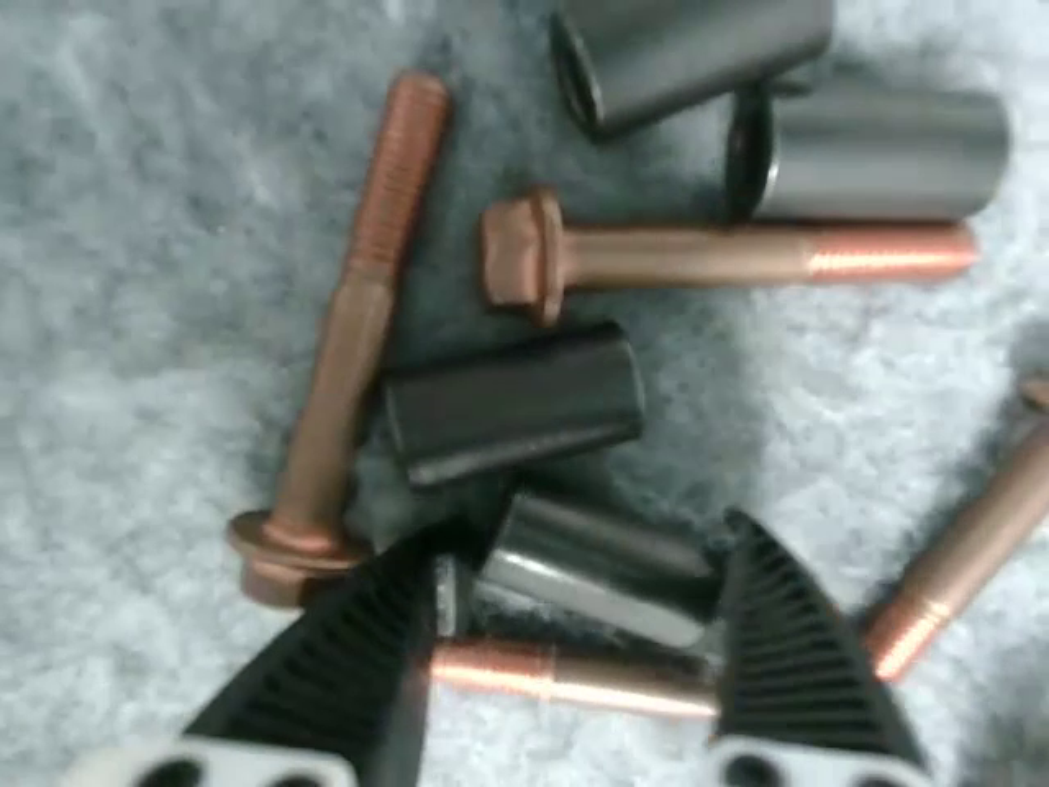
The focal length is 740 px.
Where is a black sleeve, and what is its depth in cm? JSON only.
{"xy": [517, 402], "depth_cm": 9.7}
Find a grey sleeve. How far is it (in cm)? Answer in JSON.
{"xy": [597, 569], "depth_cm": 10.5}
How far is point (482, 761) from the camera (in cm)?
12.4
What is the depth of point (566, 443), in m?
0.099
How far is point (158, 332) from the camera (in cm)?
10.0
